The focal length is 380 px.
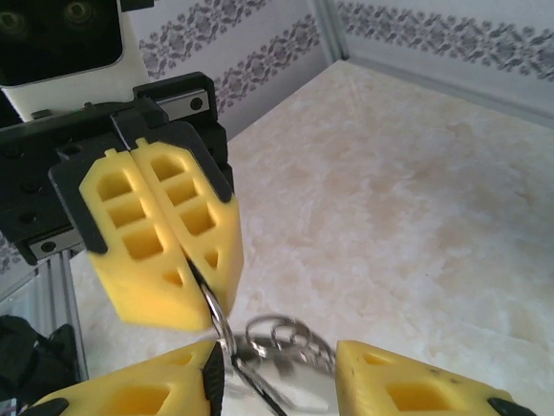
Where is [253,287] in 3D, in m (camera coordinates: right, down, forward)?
(-0.032, 0.110, 0.518)

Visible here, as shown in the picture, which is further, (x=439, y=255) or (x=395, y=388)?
(x=439, y=255)

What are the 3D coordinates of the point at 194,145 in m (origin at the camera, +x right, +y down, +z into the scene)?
(-0.030, -0.023, 0.138)

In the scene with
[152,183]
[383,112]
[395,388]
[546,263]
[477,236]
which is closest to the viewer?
[395,388]

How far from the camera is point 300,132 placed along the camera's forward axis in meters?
0.710

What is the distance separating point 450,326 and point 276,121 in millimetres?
516

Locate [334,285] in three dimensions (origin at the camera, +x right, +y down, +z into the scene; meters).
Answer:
(0.073, 0.097, 0.470)

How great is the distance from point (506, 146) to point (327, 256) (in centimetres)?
28.3

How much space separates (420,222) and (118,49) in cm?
43.1

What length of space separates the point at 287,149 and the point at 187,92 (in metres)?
0.530

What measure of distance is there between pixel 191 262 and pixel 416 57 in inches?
27.28

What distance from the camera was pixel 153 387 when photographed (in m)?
0.070

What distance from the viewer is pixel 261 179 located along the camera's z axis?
2.184 ft

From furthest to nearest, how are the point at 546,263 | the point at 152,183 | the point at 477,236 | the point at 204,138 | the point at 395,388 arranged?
the point at 477,236
the point at 546,263
the point at 204,138
the point at 152,183
the point at 395,388

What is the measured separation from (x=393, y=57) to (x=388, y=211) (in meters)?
0.380

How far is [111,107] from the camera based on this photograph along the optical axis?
0.477ft

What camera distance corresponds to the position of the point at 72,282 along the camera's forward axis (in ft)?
2.257

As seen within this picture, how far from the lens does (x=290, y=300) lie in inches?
18.91

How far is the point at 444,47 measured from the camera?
613mm

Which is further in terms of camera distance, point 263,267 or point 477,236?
point 263,267

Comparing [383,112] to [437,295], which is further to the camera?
[383,112]

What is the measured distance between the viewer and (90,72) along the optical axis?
138 millimetres

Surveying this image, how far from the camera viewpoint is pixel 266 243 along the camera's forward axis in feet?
1.845
